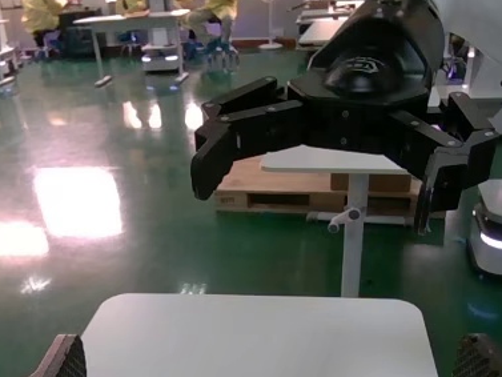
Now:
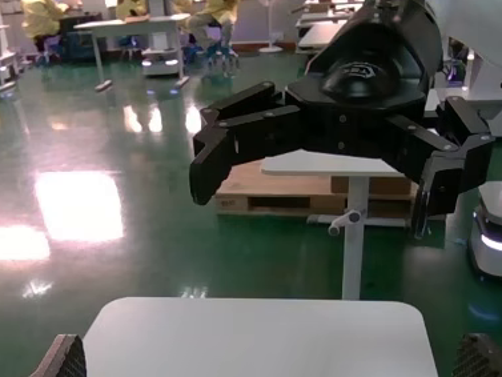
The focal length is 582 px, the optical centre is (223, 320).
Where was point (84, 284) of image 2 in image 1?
[83, 280]
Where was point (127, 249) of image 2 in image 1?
[126, 246]
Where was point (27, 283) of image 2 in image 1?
[25, 278]
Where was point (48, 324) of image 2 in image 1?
[47, 320]
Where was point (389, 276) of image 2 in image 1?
[388, 274]
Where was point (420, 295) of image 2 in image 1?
[419, 293]
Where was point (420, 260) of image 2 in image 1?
[419, 258]
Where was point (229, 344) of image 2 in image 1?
[228, 342]
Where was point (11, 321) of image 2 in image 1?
[9, 317]
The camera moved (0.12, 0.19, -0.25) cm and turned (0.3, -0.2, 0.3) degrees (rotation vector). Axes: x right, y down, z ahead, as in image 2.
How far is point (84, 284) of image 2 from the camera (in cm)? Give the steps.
In image 1: (83, 280)
Lens distortion: small
Without the rotation = (83, 280) rotated by (-0.3, 0.2, -0.3) degrees = (85, 284)
Parallax in x = 85 - 84 = 1 px, too small to triangulate
Estimated depth ≈ 242.5 cm
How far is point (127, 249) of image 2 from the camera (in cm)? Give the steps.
In image 1: (126, 246)
Lens distortion: small
Without the rotation = (126, 246) rotated by (-0.3, 0.2, -0.3) degrees = (128, 250)
Parallax in x = 128 - 127 = 1 px, too small to triangulate
Estimated depth ≈ 267.3 cm
